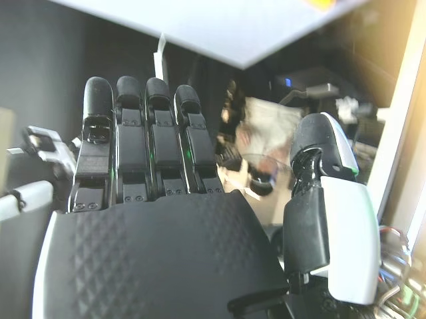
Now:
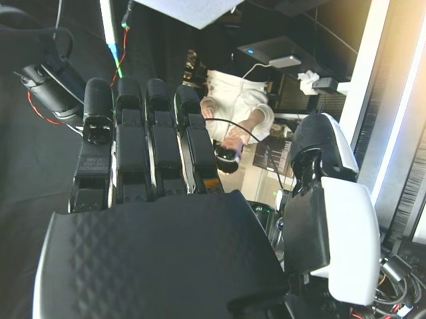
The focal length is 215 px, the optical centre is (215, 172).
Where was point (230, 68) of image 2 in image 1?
[267, 94]
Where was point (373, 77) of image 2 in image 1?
[412, 104]
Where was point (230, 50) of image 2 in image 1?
[268, 79]
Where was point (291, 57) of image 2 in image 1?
[329, 84]
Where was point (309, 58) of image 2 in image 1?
[348, 85]
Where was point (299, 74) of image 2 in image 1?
[337, 100]
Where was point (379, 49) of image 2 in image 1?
[418, 79]
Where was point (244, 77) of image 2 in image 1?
[280, 102]
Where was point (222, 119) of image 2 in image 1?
[258, 143]
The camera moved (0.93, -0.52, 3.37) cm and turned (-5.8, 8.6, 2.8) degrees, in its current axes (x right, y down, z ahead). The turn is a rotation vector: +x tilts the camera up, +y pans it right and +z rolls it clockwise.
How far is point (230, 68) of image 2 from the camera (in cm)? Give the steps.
Same point in image 1: (267, 94)
Lens distortion: small
Corrected for the turn = (267, 94) rotated by (5.8, -8.6, -2.8) degrees = (231, 69)
Shift in x = 231 − 230 = 1 px, too small to triangulate
Estimated depth ≈ 119.2 cm
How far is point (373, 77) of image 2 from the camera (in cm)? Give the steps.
Same point in image 1: (412, 104)
Lens distortion: too large to triangulate
Estimated depth ≈ 37.8 cm
